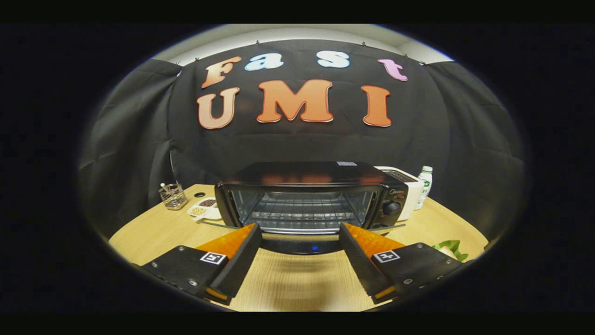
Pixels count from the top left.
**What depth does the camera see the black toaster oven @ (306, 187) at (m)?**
0.250

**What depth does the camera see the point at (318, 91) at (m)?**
0.628

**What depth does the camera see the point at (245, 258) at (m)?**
0.093

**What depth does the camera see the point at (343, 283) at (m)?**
0.198

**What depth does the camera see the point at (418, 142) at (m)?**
0.636

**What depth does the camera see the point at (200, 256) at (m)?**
0.067

